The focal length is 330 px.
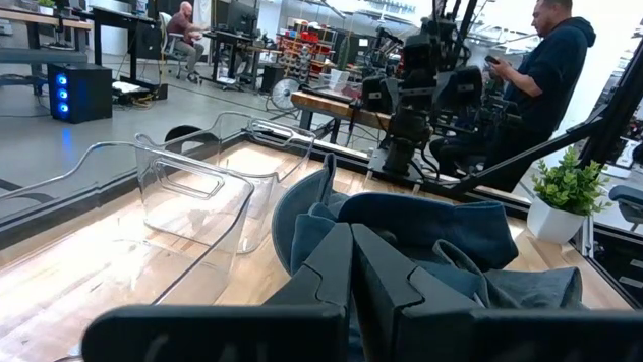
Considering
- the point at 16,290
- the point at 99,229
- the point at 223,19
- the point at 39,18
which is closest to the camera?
the point at 16,290

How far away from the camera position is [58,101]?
2.664 m

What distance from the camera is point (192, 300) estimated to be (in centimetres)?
31.2

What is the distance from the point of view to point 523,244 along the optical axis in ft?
2.099

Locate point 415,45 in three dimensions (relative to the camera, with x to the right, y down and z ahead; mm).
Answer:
(156, -225, 544)

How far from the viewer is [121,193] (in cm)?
47.8

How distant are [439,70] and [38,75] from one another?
3543 millimetres

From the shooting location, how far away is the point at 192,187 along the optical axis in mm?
403

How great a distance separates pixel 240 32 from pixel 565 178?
4.442 metres

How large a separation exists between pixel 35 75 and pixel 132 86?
74.8cm

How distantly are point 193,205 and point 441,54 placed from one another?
45.7cm

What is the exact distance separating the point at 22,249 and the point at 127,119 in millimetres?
3206

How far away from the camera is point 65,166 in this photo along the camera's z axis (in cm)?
212.0

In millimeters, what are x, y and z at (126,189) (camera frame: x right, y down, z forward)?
(-290, 13, 489)

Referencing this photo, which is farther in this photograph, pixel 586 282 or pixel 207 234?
pixel 586 282

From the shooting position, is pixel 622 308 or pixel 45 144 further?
pixel 45 144

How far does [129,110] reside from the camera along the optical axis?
3330 millimetres

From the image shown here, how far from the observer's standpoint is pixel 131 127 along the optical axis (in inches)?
114.84

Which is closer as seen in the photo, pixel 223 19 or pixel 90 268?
pixel 90 268

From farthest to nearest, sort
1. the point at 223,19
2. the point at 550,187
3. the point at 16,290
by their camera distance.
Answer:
the point at 223,19 → the point at 550,187 → the point at 16,290

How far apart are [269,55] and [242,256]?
4.444 metres

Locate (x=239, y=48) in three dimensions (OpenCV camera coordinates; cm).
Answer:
(-108.2, -175.5, 436.4)

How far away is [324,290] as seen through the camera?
6.3 centimetres
